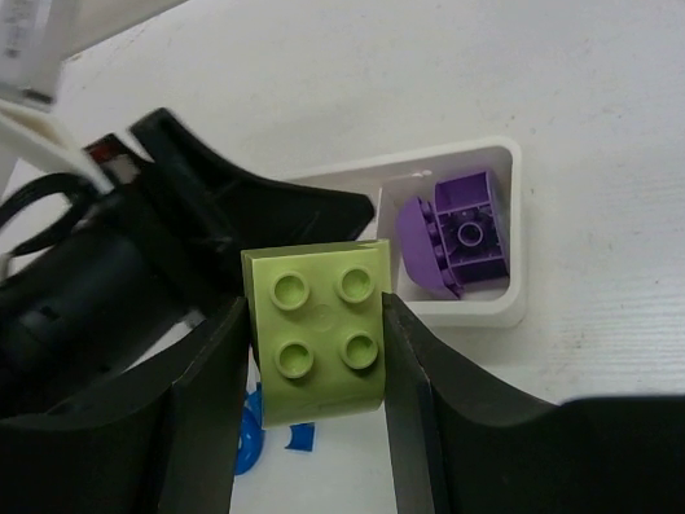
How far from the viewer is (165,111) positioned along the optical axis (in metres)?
0.171

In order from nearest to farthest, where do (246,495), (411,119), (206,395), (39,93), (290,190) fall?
(206,395) → (39,93) → (290,190) → (246,495) → (411,119)

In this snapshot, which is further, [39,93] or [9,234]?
[9,234]

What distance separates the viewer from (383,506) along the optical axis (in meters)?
0.296

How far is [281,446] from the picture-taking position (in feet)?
1.124

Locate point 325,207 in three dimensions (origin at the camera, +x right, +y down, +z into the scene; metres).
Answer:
(-0.008, -0.023, 0.233)

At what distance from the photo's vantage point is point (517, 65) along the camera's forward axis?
35.6 centimetres

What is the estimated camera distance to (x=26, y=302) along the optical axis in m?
0.174

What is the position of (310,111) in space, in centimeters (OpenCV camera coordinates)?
(-2.9, -12.8, 44.7)

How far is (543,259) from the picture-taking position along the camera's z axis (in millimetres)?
299

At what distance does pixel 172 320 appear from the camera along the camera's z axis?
20.3 centimetres

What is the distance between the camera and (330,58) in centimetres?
46.0

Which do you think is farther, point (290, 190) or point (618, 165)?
point (618, 165)

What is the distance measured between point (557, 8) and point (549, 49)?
0.121 feet

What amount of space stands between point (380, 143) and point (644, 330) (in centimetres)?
22.1

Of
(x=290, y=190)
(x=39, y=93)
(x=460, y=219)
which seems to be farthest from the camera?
(x=460, y=219)

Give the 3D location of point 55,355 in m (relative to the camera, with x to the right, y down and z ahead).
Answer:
(-0.098, 0.033, 0.172)

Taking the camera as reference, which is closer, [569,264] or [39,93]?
[39,93]

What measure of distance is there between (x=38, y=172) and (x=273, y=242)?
0.612 metres

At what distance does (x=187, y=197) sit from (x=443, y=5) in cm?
32.8

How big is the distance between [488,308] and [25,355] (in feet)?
0.621

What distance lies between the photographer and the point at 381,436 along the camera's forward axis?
1.022ft

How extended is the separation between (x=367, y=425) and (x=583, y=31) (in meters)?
0.295
